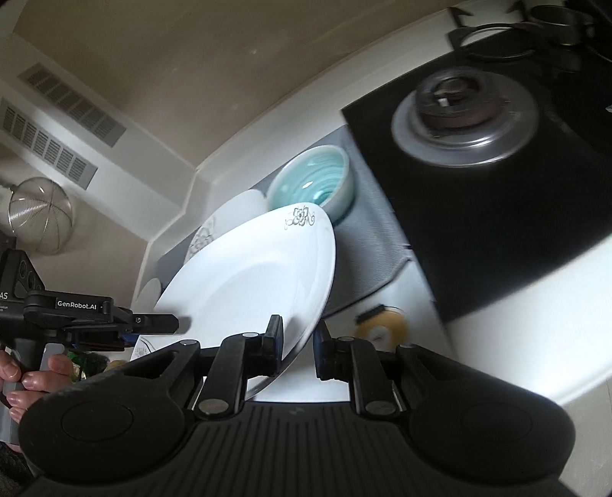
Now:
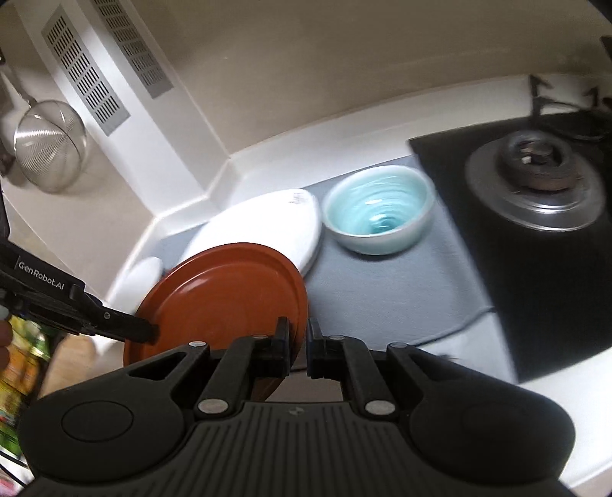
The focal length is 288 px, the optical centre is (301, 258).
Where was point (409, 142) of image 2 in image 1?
[342, 111]
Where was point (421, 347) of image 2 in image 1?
[360, 302]
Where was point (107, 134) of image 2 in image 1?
[84, 188]
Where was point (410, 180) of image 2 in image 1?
[334, 155]
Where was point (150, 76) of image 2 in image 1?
[102, 129]
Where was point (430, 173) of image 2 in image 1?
[357, 139]
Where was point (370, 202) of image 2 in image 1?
[307, 184]
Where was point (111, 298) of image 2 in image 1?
hidden
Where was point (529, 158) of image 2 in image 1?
[444, 99]
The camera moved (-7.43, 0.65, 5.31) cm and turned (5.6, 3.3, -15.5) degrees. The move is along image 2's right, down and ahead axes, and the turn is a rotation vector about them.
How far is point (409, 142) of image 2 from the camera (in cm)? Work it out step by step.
Same point in image 1: (342, 111)
Lens distortion: too large to triangulate
Depth: about 42.7 cm
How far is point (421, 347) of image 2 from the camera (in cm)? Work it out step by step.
Same point in image 1: (360, 302)
Lens distortion: too large to triangulate
Depth: about 21.4 cm
